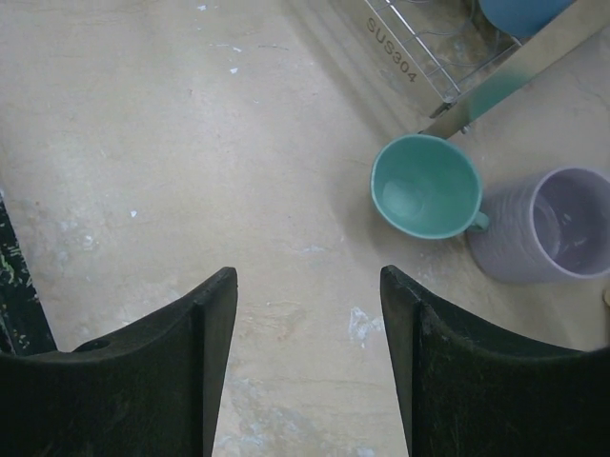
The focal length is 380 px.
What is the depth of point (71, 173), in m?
0.33
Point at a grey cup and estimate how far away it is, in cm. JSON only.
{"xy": [547, 235], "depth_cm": 37.1}
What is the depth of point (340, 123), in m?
0.36
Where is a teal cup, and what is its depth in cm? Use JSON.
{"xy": [426, 188], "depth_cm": 35.3}
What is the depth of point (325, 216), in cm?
35.2
